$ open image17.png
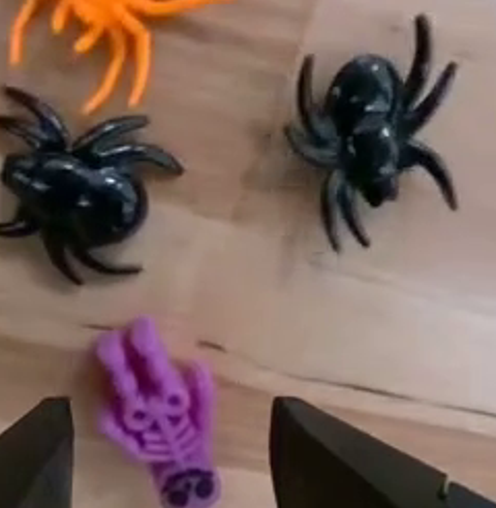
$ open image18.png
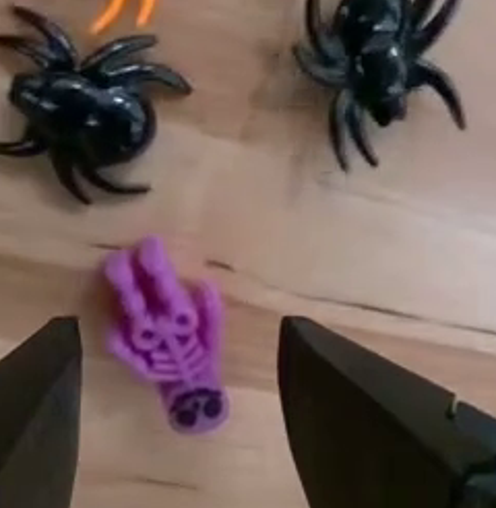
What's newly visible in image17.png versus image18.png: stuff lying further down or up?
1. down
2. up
2
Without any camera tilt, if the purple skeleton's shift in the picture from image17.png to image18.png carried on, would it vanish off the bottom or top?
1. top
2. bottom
1
